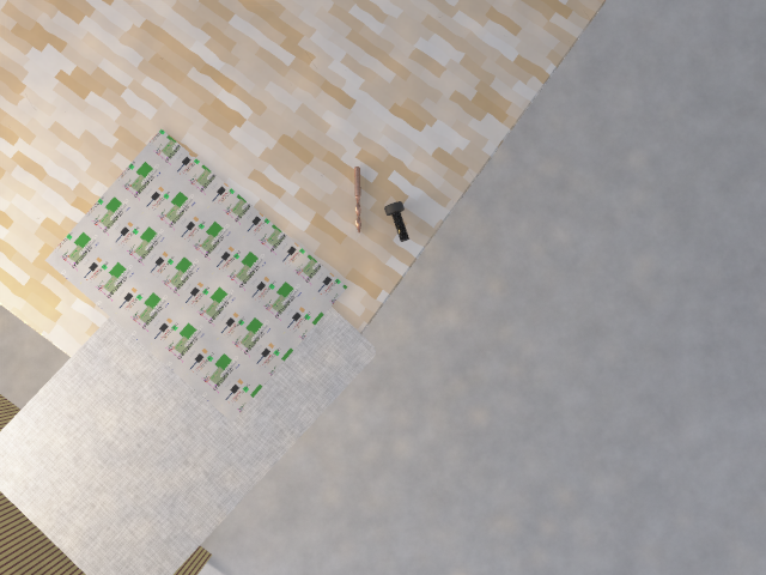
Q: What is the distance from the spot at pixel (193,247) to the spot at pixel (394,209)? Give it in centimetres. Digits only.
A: 24.5
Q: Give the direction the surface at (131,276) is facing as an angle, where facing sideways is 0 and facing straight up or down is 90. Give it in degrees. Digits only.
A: 90
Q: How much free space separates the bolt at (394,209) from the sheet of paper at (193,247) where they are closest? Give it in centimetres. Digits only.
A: 8.3
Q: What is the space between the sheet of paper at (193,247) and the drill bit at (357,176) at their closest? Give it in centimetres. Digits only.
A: 5.8
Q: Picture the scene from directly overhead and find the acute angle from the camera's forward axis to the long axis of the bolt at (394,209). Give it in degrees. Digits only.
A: 21
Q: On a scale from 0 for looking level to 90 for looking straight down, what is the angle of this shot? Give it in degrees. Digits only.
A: 87
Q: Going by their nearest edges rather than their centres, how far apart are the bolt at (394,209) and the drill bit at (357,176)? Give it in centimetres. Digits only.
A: 2.8
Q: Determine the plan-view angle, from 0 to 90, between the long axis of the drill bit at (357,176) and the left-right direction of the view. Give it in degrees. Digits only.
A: 88
